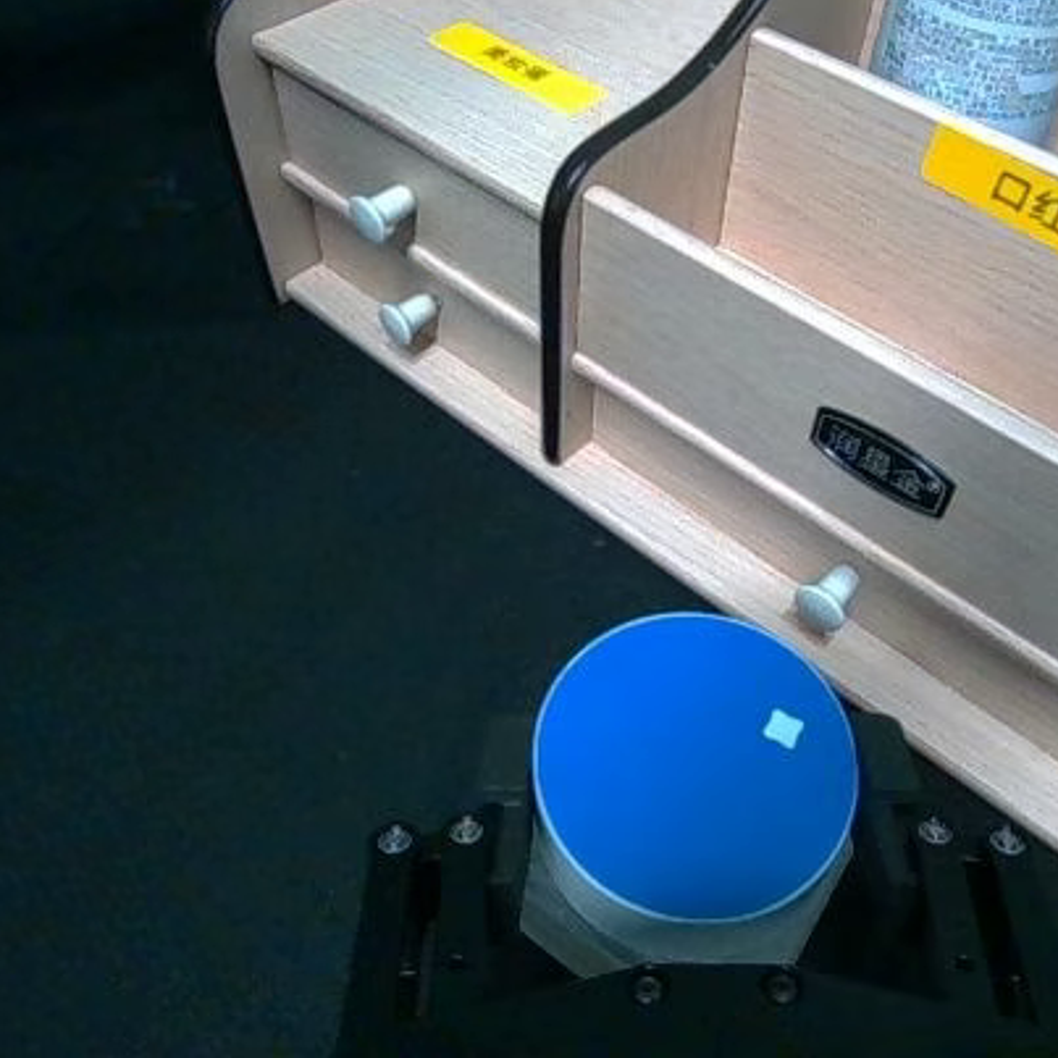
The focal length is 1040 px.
[request] The box seen at (964, 400) and the blue lid seen at (691, 754): distance? Give it in cm. Round it.
[reply] 8 cm
[request] Quick check: the blue lid wider than 2 cm? Answer yes or no.
[reply] Yes
[request] Compare the depth of the blue lid and the box; which is closer to the camera?
[reply] The blue lid
